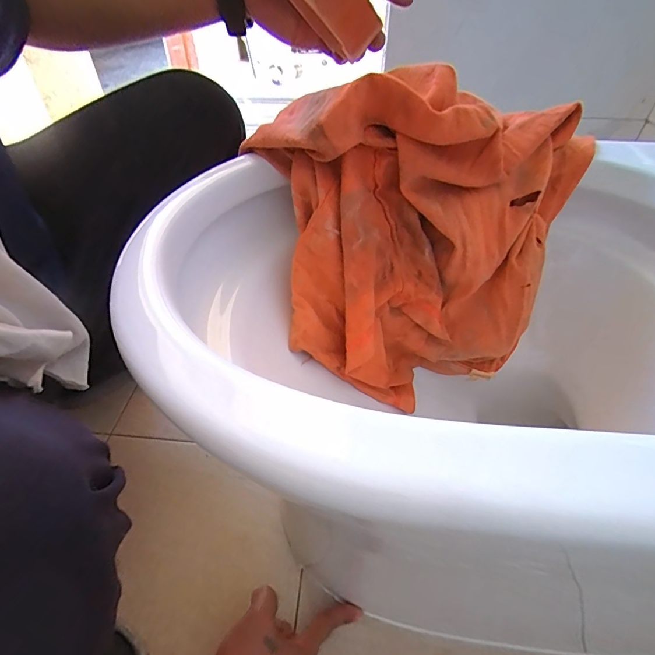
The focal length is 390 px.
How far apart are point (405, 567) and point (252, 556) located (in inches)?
6.97

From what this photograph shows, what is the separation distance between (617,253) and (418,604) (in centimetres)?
40.2

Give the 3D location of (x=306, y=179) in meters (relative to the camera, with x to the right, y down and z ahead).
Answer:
(-0.016, -0.114, 0.299)

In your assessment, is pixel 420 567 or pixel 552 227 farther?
pixel 420 567

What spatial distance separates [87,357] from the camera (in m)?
0.32

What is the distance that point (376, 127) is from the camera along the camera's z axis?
27.4cm

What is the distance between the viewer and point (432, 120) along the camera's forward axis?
0.816 ft

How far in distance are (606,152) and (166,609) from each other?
632 mm

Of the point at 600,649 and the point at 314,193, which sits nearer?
the point at 314,193

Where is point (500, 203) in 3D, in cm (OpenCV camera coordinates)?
(13.3, -9.6, 30.0)

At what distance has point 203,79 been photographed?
450 millimetres

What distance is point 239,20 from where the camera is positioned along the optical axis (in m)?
0.42

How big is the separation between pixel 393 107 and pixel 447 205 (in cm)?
8.0

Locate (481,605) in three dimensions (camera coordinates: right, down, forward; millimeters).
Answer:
(163, 295, 413)

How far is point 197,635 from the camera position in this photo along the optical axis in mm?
403

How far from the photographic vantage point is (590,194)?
33.6cm

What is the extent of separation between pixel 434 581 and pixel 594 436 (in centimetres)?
37.1

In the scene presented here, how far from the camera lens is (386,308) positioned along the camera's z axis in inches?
12.69

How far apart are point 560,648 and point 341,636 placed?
224 mm

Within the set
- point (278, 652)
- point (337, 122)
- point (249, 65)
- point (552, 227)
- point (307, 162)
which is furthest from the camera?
point (249, 65)

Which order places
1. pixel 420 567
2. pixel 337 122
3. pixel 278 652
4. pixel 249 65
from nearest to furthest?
pixel 337 122 < pixel 278 652 < pixel 420 567 < pixel 249 65

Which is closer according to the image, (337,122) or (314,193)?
(337,122)

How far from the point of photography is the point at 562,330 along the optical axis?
0.38 meters
